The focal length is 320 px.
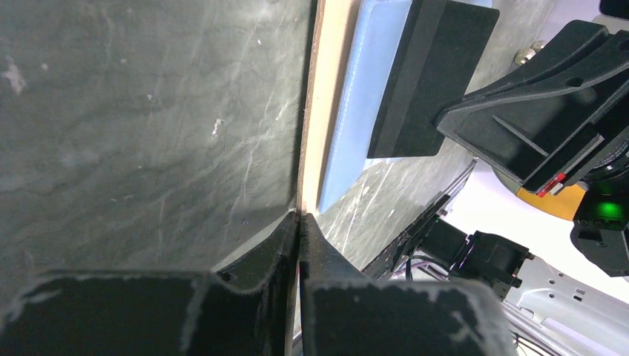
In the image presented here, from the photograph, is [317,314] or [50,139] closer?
[317,314]

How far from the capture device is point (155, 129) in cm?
8.2

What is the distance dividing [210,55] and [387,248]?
36.4cm

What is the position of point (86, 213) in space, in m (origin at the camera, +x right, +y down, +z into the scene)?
(-0.056, 0.008, 0.078)

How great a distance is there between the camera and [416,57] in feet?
0.50

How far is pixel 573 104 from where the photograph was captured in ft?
0.63

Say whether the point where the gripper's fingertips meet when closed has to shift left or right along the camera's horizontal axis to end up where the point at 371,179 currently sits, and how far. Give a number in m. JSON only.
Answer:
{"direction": "right", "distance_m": 0.048}

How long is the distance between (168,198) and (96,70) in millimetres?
42

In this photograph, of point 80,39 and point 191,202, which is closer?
point 80,39

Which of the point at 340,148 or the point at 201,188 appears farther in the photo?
the point at 340,148

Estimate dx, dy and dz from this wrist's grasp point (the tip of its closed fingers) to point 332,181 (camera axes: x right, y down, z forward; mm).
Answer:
(16, -17, 9)

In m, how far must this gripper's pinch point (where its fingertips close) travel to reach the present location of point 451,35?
0.12

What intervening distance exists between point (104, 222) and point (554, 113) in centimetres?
23.9

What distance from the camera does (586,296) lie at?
0.39 metres

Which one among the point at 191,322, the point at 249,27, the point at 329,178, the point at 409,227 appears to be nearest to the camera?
the point at 191,322

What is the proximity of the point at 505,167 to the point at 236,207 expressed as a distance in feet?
0.58

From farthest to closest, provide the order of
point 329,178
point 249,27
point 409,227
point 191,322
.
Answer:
point 409,227
point 329,178
point 249,27
point 191,322

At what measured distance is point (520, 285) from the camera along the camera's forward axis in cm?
42.0

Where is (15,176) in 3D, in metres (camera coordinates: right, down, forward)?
(-0.060, -0.001, 0.063)

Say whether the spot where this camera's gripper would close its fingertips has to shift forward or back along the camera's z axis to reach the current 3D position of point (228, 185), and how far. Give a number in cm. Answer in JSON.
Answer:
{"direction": "back", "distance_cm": 3.5}

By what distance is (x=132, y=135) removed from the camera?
78mm

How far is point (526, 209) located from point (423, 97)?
0.66m

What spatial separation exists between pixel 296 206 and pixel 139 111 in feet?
0.31

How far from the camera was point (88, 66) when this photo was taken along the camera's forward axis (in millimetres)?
64

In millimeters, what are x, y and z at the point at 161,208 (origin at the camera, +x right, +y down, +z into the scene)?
(-46, 8, 95)

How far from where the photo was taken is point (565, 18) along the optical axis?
1.790 ft

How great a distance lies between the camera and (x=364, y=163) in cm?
18.1
